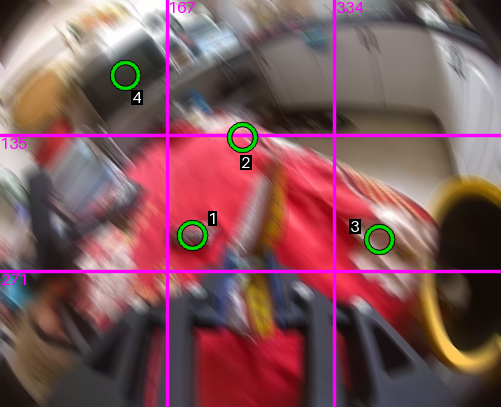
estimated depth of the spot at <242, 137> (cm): 35
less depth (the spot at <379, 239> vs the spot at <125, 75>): spot at <379, 239>
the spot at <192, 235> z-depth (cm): 23
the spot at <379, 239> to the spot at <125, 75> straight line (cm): 99
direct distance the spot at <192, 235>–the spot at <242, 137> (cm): 22
